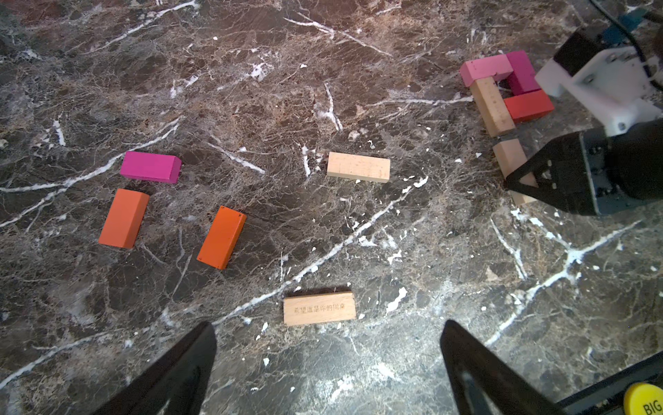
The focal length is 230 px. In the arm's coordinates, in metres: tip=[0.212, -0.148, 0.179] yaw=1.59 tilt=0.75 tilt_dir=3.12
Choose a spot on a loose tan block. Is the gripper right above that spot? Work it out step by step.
Loose tan block: at (319, 309)
Where the gripper would land: (320, 297)
Offset right in the picture ~ -0.002 m
Offset up in the picture ~ -0.012 m
Picture right, in the arm's axes = (cos(yaw), sin(yaw)) = (cos(1.59), sin(1.59)) = (-0.019, 1.000)
Picture up, in the arm's axes = (-sin(yaw), cos(yaw)) = (-1.000, -0.019)
Move = offset right * picture right + offset up * picture up = -0.002 * (-0.019, 1.000) + (-0.012) * (-1.000, -0.019) = (0.012, -0.002) m
Target = tip + move = (0.212, -0.148) + (0.012, -0.002) = (0.224, -0.150) m
Distance to move = sqrt(0.012**2 + (-0.002)**2) = 0.012 m
Lined up (within 0.02 m)? 0.012 < 0.02, so yes
